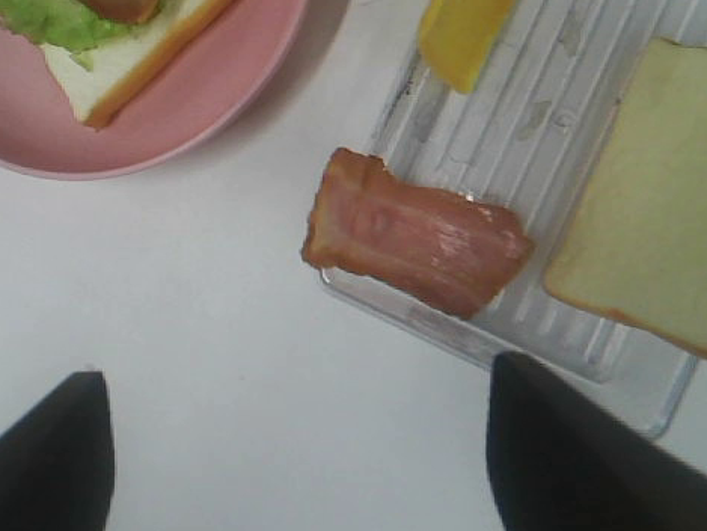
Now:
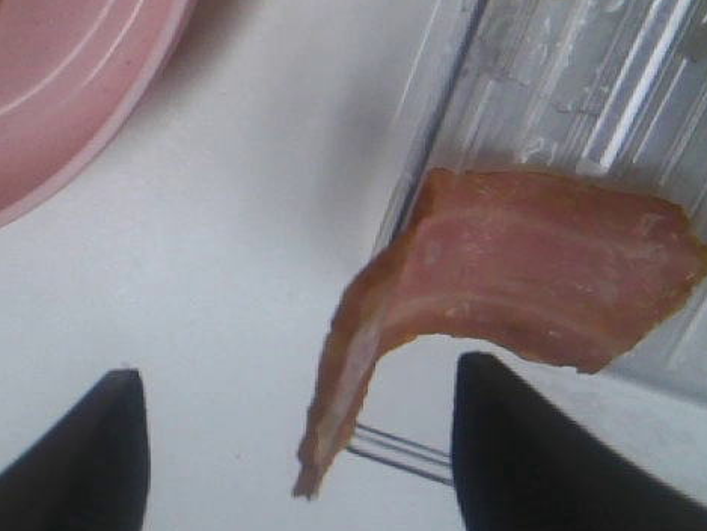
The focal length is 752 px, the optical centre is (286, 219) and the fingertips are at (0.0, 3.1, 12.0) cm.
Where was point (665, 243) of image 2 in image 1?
[506, 233]
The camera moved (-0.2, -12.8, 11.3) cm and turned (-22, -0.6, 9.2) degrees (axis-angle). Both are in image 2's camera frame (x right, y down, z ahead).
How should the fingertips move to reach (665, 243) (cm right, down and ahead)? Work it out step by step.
Same point in image 1: (506, 233)
Lens distortion: small
With the camera's turn undone = (506, 233) rotated by (22, 0.6, -9.2) degrees = (507, -109)
Disparity in y = -109 - 243 = -352 px
Pixels from centre = -109 - 219 = -328 px
Depth = (focal length * move down - pixels from centre * move ahead) / disparity = (752 * (-12.8) - (-328) * 11.3) / (-352) = (-9625.6 - (-3706.4)) / (-352) = -5919.2 / (-352) = 16.8 cm
Right of the camera = (x - centre x) * depth / focal length = (665 - 286) * 16.8 / 752 = 8.5 cm
Down from the camera = (y - centre y) * depth / focal length = (243 - 219) * 16.8 / 752 = 0.5 cm
Offset = (right, down, depth) - fingertips = (8.5, 0.5, 16.8) - (0.0, 3.1, 12.0) = (8.5, -2.6, 4.8) cm
Is that point where the fingertips would close? no
